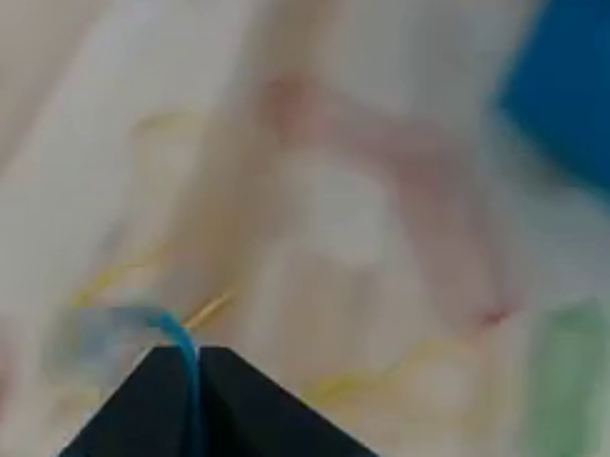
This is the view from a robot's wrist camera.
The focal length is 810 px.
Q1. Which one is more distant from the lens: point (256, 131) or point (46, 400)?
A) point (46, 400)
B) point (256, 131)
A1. B

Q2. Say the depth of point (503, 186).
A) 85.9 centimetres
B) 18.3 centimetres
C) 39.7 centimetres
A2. C

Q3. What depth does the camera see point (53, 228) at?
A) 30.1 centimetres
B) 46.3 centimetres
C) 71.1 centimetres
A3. A

